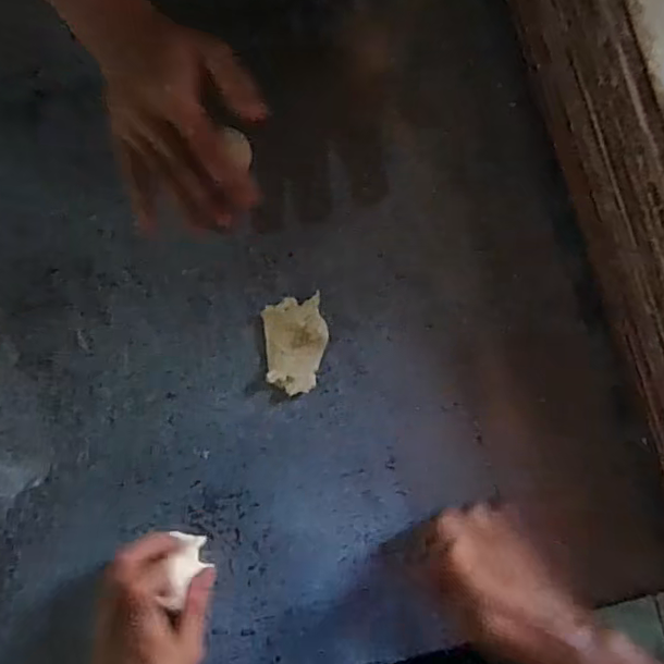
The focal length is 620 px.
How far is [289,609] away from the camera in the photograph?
467 mm

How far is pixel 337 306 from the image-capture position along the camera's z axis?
49.0 cm

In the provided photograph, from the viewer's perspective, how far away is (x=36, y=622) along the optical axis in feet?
1.49

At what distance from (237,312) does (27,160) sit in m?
0.21

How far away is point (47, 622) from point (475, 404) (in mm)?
369

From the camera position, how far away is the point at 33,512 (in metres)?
0.46

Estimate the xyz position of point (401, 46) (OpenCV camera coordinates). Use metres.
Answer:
(0.056, -0.233, 0.511)

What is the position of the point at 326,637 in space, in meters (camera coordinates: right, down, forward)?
(-0.005, 0.231, 0.464)

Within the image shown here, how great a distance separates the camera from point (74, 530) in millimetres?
460

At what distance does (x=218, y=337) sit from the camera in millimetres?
483

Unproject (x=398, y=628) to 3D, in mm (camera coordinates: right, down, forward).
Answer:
(50, 224, 466)

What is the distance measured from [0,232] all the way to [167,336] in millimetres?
160

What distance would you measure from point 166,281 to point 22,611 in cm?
27.7

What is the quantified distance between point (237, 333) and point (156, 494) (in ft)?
0.46

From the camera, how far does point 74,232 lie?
0.48 meters

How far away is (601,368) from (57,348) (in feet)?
1.40

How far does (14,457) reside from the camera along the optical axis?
46.6cm

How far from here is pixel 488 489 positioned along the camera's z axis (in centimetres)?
48.0
